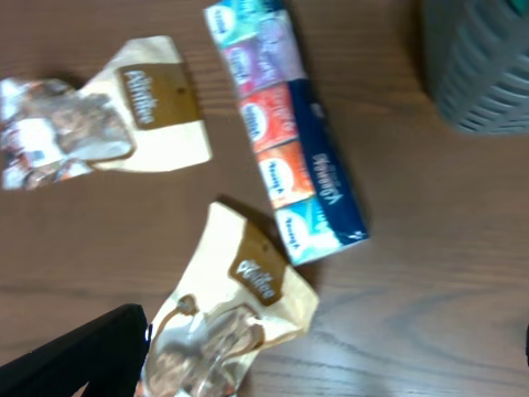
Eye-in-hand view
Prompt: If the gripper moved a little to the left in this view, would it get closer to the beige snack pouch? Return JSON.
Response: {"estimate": "yes"}

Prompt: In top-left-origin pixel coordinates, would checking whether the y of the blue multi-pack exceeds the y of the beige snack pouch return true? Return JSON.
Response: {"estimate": "no"}

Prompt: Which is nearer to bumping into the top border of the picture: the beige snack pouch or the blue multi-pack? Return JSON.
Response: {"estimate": "the blue multi-pack"}

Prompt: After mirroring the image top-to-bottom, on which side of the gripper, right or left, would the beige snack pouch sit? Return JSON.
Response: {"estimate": "left"}

